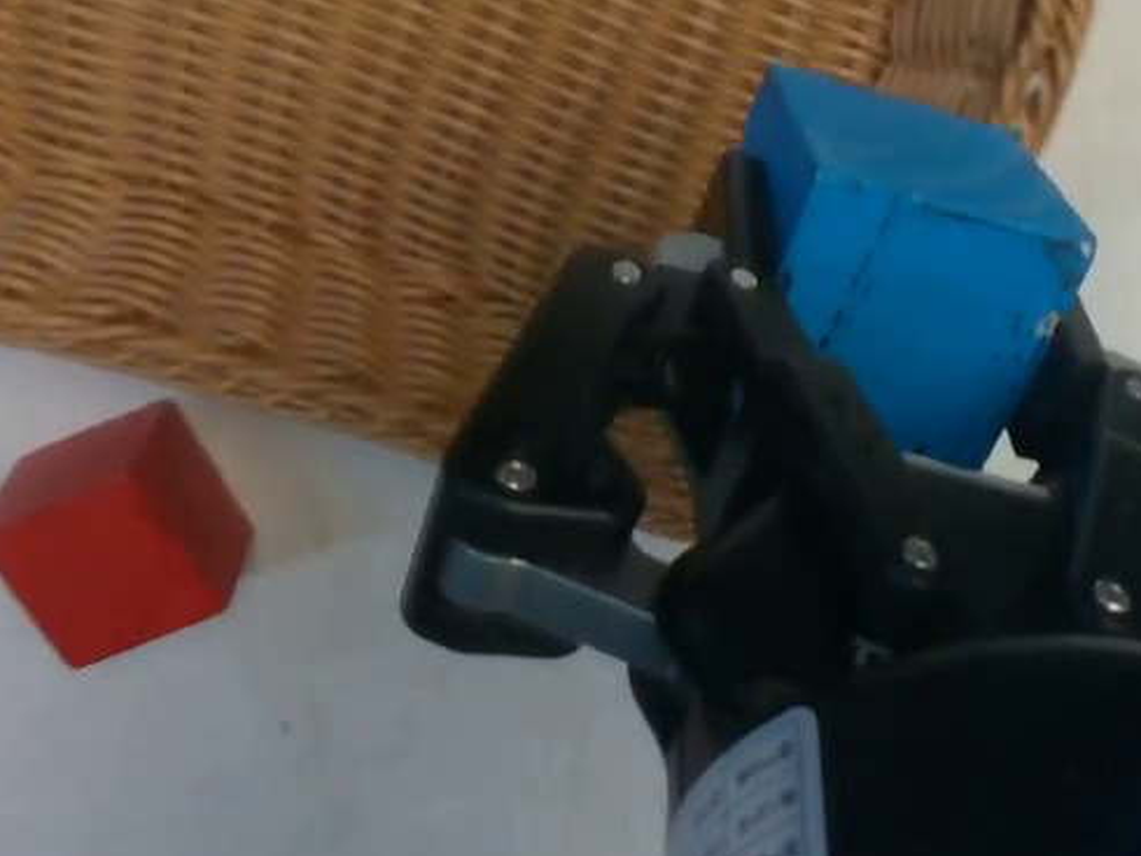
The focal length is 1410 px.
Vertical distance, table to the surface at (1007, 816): 0.323 m
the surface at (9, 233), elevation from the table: 0.033 m
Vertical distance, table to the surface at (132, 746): 0.000 m
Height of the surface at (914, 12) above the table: 0.015 m
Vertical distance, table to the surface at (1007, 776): 0.319 m
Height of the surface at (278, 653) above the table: 0.000 m
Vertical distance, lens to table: 0.404 m
